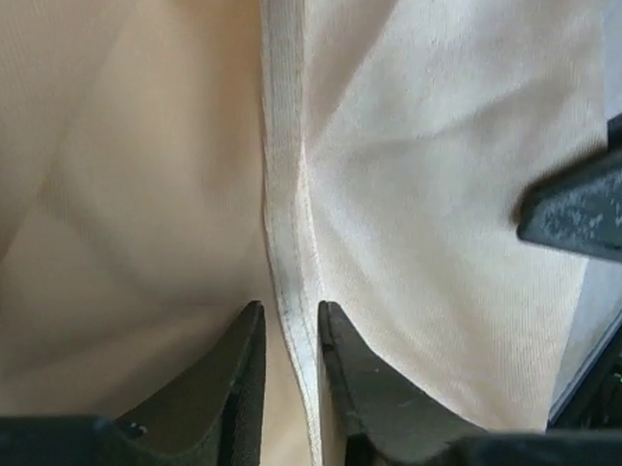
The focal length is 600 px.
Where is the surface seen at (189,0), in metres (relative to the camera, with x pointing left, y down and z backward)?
(0.024, -0.045, -0.117)

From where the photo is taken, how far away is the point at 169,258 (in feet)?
0.403

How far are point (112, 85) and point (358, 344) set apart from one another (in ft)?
0.216

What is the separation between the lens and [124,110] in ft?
0.365

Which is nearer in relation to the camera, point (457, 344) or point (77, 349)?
point (77, 349)

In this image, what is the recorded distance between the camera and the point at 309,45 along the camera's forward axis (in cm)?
13.9

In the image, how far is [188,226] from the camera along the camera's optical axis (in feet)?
0.412

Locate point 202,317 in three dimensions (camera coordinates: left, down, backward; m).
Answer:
(0.024, 0.019, -0.133)

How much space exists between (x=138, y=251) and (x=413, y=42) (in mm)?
80

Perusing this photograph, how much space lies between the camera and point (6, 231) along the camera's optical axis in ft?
0.325

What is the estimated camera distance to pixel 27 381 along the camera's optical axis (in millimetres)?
108

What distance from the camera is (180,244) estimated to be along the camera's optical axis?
125 mm

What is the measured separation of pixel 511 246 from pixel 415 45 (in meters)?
0.054

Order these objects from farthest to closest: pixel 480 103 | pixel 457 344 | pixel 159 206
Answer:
pixel 457 344 > pixel 480 103 > pixel 159 206

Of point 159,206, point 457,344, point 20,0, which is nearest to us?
point 20,0

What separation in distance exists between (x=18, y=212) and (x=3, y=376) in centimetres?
3.0

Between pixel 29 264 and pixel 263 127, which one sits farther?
pixel 263 127

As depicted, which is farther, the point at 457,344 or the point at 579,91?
the point at 457,344

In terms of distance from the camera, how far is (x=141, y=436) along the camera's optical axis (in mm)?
70

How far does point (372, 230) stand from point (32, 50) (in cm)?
8.7

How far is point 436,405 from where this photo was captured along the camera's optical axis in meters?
0.085

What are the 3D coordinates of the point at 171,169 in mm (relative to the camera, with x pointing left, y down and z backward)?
(28, -13, -120)

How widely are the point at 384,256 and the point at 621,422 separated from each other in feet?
1.121
